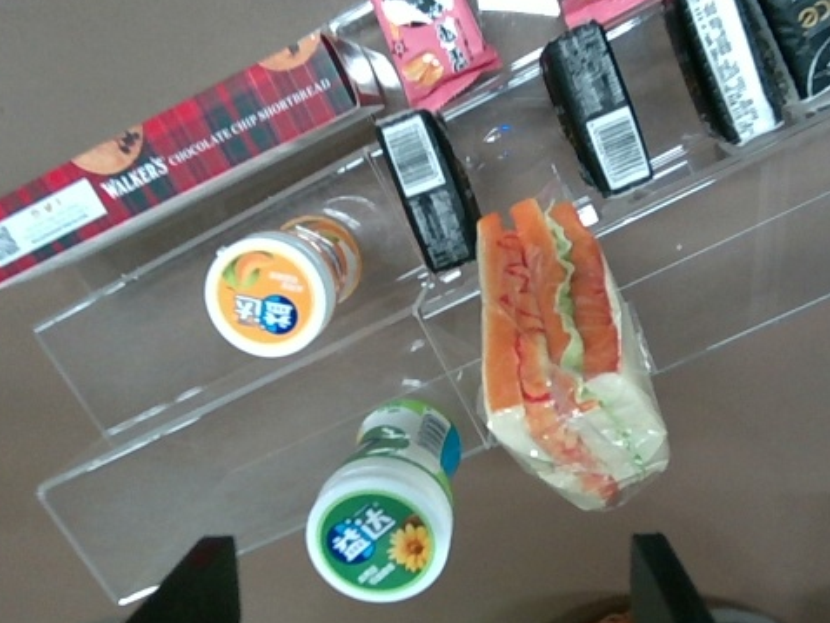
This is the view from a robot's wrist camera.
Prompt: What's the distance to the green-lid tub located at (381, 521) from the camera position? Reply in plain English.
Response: The depth at the green-lid tub located at (381, 521) is 0.251 meters.

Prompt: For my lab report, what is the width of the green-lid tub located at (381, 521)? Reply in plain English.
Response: Side to side, the width of the green-lid tub located at (381, 521) is about 0.051 meters.

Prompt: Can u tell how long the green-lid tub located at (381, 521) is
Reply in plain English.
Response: The estimated length of the green-lid tub located at (381, 521) is 0.090 meters.

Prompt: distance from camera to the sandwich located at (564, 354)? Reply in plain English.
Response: The range from the camera to the sandwich located at (564, 354) is 0.216 meters.

